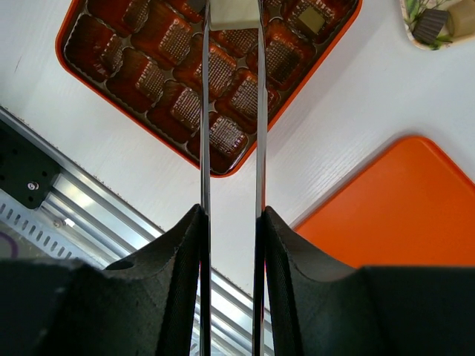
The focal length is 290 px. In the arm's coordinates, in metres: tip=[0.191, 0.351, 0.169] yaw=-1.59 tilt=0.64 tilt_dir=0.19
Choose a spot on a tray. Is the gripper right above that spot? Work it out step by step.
Tray: pixel (132, 50)
Where the gripper would land: (258, 159)
Offset right in the image ~ -0.106 m
Offset up in the image ~ 0.099 m
Image right, in the arm's axes = (cos(yaw), sin(yaw)) = (cos(-1.59), sin(-1.59)) = (-0.019, -1.000)
Image up, in the arm's axes = (-sin(yaw), cos(yaw)) = (1.000, -0.019)
Move = offset right * image right + offset up * image up = -0.106 * (-0.019, -1.000) + 0.099 * (1.000, -0.019) = (0.101, 0.104) m
Target = tip + move = (0.191, 0.351) + (0.101, 0.104) = (0.292, 0.455) m
Length of the move = sqrt(0.101**2 + 0.104**2) = 0.145 m
Lined up (within 0.02 m)? 0.145 >= 0.02, so no
